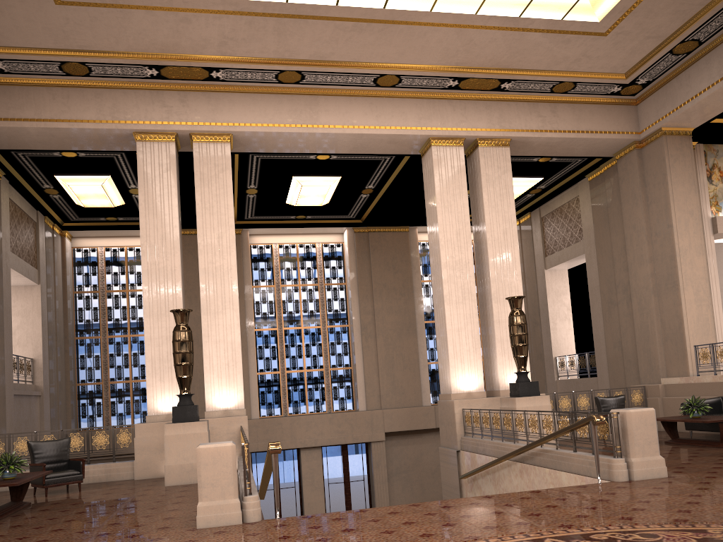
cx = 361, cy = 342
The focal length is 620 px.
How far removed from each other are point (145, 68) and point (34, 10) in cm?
201

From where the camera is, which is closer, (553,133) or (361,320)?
(553,133)

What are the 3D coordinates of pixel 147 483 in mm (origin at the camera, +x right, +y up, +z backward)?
(-3483, -2299, -10110)

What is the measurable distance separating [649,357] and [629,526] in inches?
381

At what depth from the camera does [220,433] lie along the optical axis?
36.5ft

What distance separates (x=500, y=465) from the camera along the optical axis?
33.4 ft

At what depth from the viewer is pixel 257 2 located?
9.57 meters

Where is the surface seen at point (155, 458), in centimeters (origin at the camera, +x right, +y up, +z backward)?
(-360, -203, -1087)

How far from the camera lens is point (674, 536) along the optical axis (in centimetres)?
466

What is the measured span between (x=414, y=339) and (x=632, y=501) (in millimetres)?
13474

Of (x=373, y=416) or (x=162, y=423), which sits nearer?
(x=162, y=423)

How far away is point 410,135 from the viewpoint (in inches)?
497

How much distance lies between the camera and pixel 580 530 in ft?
16.5

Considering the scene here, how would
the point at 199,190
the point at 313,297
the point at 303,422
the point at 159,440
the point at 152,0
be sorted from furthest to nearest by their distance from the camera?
the point at 313,297 > the point at 303,422 > the point at 199,190 > the point at 159,440 > the point at 152,0

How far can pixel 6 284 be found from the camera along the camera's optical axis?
13041mm

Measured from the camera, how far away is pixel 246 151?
12.8 m

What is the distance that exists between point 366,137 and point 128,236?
30.3 feet

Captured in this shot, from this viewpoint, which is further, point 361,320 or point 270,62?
point 361,320

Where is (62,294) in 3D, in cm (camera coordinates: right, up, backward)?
(-833, 133, -1734)

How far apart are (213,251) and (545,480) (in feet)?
23.4

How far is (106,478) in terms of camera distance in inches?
426

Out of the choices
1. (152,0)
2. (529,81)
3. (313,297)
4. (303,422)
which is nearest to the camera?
(152,0)

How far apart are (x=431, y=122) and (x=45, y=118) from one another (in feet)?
23.8
